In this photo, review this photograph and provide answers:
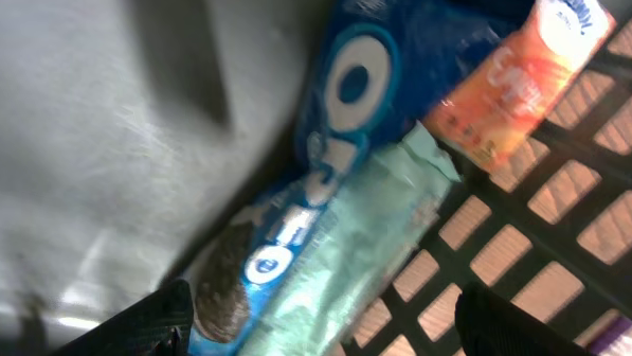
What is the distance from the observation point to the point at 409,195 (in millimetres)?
117

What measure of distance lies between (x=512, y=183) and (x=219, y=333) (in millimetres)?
138

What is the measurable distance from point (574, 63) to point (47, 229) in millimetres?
216

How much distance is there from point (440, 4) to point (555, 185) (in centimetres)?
9.2

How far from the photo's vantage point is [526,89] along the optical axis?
0.421 feet

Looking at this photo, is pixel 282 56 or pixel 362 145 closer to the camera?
pixel 362 145

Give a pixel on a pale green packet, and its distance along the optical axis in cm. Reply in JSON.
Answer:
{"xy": [350, 251], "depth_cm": 12.4}

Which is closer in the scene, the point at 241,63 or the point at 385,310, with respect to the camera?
the point at 241,63

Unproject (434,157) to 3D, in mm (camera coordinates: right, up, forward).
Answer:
(42, 7, 120)

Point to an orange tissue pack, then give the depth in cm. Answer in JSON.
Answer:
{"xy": [510, 77], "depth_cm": 12.5}

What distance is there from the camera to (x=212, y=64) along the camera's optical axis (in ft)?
0.41

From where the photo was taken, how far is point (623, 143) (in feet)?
0.42

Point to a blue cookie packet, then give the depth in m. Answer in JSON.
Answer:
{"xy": [345, 93], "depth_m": 0.111}

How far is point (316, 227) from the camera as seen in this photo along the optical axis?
0.12 metres

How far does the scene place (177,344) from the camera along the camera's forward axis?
3.63 inches

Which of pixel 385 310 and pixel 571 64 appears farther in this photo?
pixel 385 310

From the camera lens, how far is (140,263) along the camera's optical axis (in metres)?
0.16

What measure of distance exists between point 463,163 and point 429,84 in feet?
0.26

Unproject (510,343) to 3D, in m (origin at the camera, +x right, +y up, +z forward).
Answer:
(0.040, -0.034, 0.069)

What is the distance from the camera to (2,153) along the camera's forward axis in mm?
122
